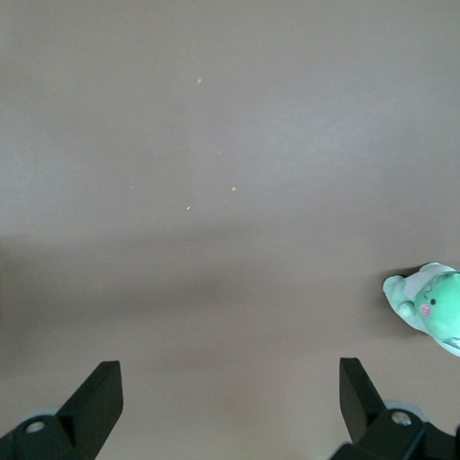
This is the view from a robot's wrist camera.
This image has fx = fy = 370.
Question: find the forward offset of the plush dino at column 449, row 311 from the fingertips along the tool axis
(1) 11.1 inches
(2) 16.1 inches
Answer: (1) 11.1 inches

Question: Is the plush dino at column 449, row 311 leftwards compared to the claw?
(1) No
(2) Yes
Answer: (1) No

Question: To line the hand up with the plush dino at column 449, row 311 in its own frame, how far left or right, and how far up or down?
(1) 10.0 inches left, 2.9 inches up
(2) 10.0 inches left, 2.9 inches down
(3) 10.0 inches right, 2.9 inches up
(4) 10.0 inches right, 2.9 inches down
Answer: (4) 10.0 inches right, 2.9 inches down

